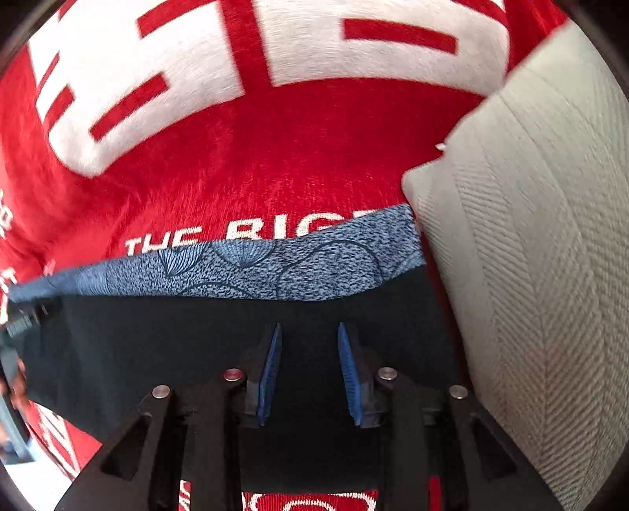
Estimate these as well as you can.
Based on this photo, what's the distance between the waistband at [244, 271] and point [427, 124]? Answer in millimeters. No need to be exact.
177
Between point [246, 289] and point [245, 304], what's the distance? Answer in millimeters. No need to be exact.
10
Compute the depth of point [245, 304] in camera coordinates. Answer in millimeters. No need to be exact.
151
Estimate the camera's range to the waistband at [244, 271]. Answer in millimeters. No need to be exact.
157
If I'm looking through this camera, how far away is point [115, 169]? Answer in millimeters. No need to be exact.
156
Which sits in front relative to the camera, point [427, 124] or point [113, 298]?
point [427, 124]
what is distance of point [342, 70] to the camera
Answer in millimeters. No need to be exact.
116
